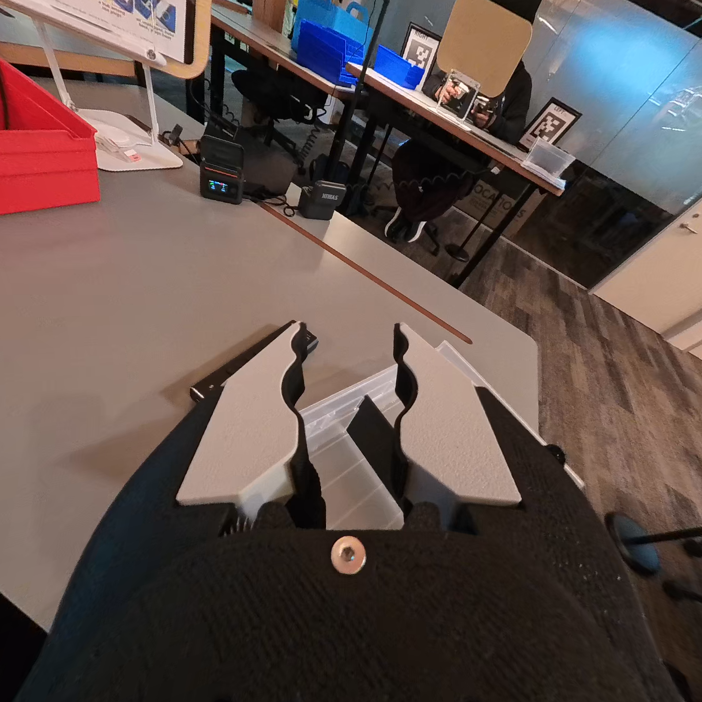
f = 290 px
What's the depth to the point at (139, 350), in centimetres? 34 cm
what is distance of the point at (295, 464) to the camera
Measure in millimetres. 72 mm
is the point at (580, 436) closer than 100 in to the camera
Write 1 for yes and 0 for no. 1
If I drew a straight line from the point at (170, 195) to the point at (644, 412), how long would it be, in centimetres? 301 cm
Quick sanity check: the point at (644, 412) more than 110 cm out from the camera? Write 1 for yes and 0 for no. 1
